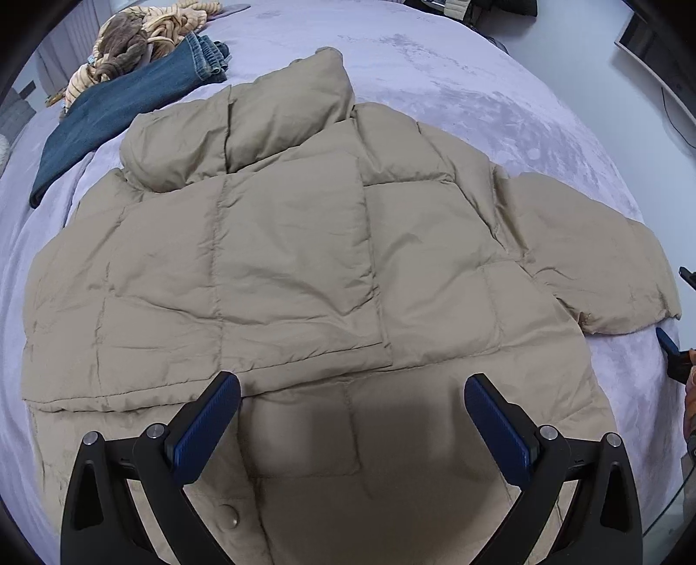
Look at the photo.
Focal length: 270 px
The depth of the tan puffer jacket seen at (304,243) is 14 cm.
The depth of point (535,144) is 25 cm.
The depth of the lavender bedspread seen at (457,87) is 29 cm.
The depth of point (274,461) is 11 cm.
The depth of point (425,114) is 24 cm.
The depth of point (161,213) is 14 cm.
